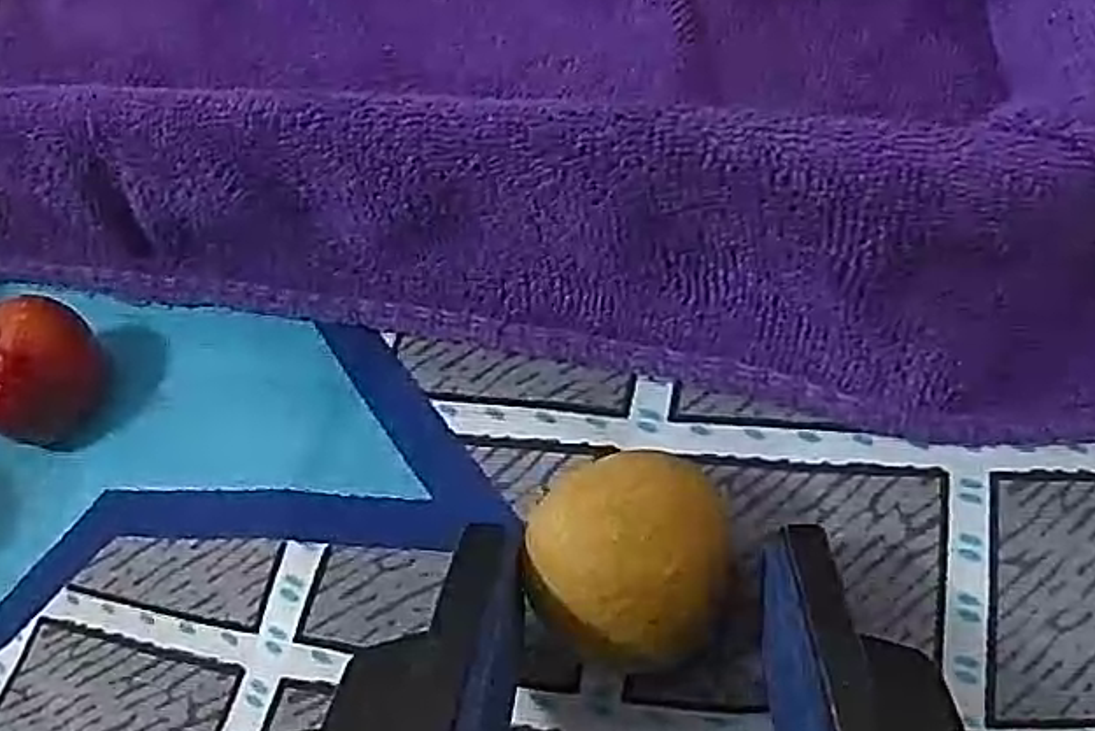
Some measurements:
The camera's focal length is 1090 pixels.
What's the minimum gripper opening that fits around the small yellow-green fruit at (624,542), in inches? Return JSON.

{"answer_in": 0.9}

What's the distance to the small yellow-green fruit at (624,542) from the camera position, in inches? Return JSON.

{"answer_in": 4.4}

